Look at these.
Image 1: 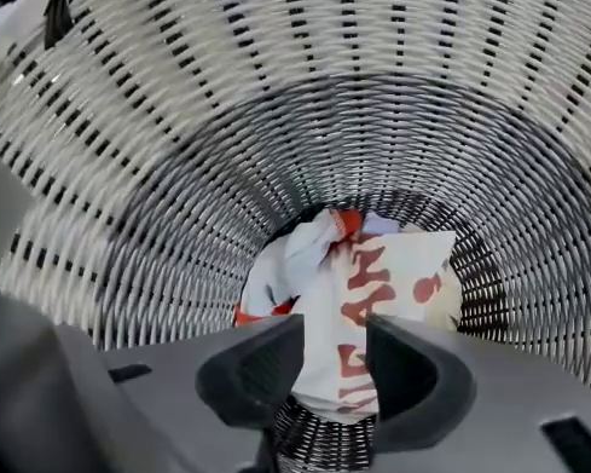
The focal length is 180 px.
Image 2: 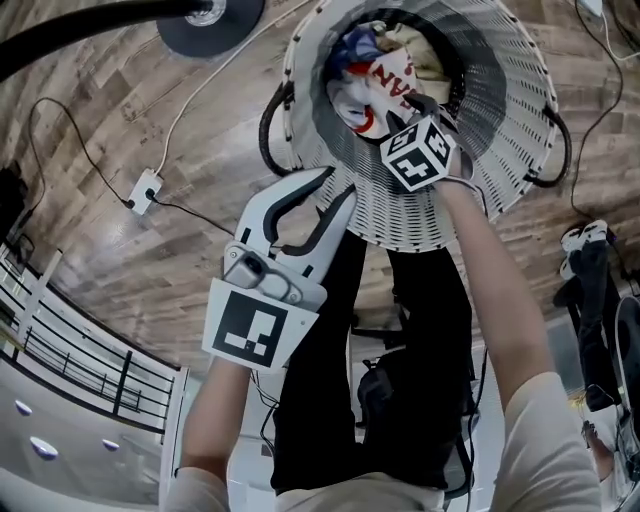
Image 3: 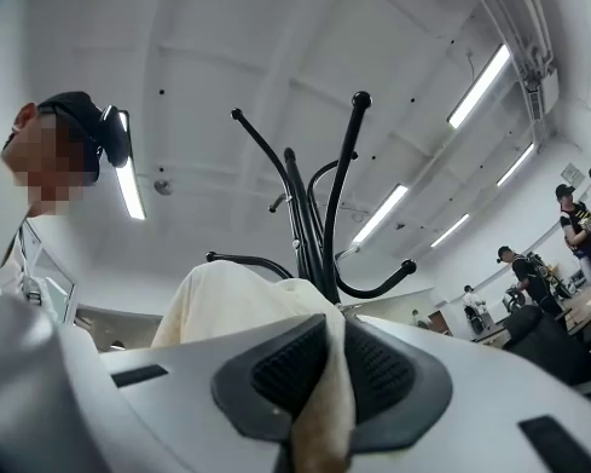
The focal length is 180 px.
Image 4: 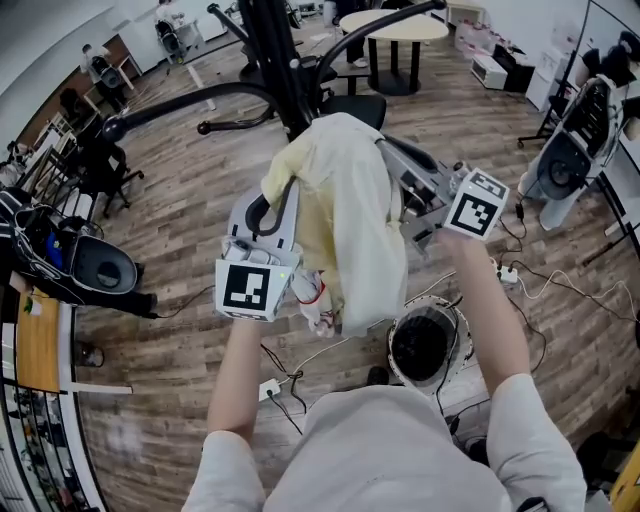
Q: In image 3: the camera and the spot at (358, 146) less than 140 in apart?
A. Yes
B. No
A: A
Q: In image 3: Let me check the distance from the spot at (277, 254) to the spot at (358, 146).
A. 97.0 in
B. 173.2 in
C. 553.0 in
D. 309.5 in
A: A
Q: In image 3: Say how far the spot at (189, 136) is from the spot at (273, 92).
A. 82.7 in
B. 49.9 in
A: B
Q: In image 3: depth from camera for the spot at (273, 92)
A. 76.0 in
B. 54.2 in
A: A
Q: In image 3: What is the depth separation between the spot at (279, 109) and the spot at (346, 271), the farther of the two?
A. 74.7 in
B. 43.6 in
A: A
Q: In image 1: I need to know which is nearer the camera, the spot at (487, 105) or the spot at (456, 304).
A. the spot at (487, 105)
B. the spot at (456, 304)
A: A
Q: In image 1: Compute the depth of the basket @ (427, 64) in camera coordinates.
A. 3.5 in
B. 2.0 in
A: A
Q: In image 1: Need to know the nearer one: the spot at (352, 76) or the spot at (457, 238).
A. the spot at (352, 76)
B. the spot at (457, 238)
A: A
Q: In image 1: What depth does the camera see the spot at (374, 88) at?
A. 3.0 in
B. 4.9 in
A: B
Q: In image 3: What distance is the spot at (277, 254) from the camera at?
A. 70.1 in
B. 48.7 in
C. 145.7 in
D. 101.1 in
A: C
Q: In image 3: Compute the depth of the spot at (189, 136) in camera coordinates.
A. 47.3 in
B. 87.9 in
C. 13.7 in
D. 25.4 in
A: B
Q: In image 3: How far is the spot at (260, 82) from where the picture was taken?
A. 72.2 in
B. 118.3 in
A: A
